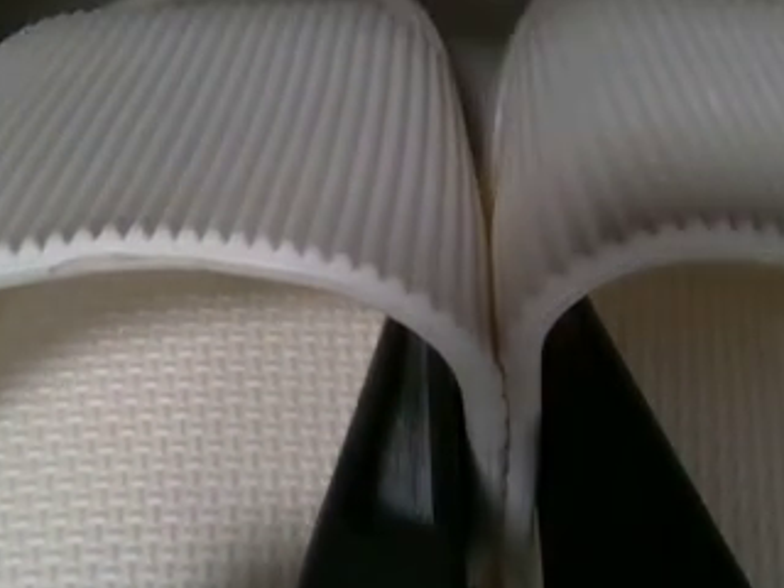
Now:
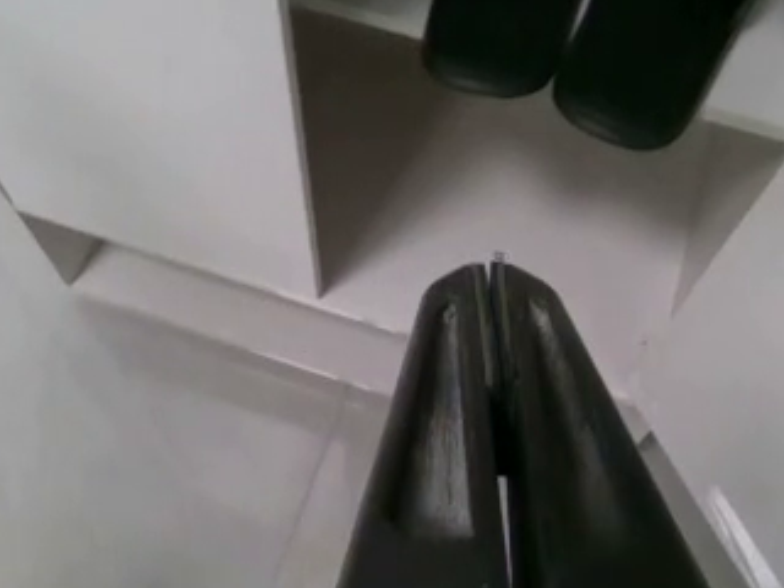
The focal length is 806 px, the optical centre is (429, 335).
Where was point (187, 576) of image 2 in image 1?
out of view
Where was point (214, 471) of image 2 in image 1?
out of view
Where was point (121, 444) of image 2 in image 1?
out of view
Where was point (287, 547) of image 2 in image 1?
out of view
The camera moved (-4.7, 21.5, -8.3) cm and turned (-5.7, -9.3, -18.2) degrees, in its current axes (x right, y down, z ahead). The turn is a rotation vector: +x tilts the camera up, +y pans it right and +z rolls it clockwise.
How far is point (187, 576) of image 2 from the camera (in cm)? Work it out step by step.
Same point in image 1: out of view, so can't triangulate
Estimated depth ~ 65.0 cm
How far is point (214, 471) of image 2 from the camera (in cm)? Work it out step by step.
Same point in image 1: out of view, so can't triangulate
Estimated depth ~ 68.6 cm
